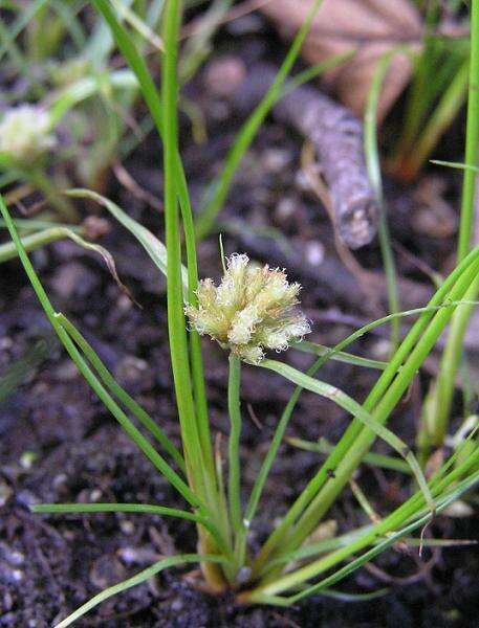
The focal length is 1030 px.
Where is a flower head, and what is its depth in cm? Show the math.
Pixel: (248, 310)
Opposite edges: (187, 306), (307, 321)
Size in the image = √((307 − 187)² + (321 − 306)²) = 121 px
True size ≈ 1.0 cm
Depth = focal length × true size / size in the image = 1030 × 1.0 / 121 = 8.5 cm
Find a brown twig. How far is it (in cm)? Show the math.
Pixel: (329, 150)
Opposite edges: (264, 64), (375, 231)
Size in the image = √((375 − 264)² + (231 − 64)²) = 201 px
True size ≈ 2.4 cm
Depth = focal length × true size / size in the image = 1030 × 2.4 / 201 = 12.3 cm
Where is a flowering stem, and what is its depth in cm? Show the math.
Pixel: (234, 441)
Opposite edges: (232, 353), (236, 533)
Size in the image = √((236 − 232)² + (533 − 353)²) = 180 px
True size ≈ 1.6 cm
Depth = focal length × true size / size in the image = 1030 × 1.6 / 180 = 9.2 cm
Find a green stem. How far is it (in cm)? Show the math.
Pixel: (378, 193)
Opposite edges: (380, 59), (393, 350)
Size in the image = √((393 − 380)² + (350 − 59)²) = 291 px
True size ≈ 3.3 cm
Depth = focal length × true size / size in the image = 1030 × 3.3 / 291 = 11.7 cm
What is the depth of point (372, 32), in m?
0.141
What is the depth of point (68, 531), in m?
0.104
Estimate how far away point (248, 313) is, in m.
0.084
